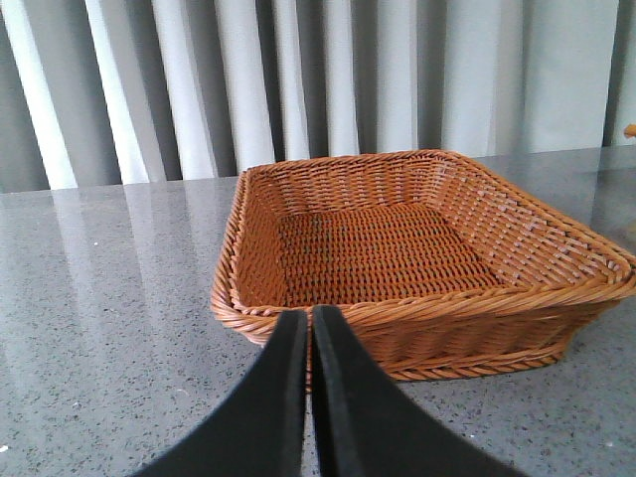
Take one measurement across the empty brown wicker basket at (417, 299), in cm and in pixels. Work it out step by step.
Actual size ≈ 25.8 cm
Edge pixels: (229, 216), (604, 310)
Size in the image = √((604 - 229)² + (310 - 216)²) = 387 px
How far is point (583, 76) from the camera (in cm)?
71.7
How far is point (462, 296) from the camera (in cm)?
24.4
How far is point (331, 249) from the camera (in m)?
0.446
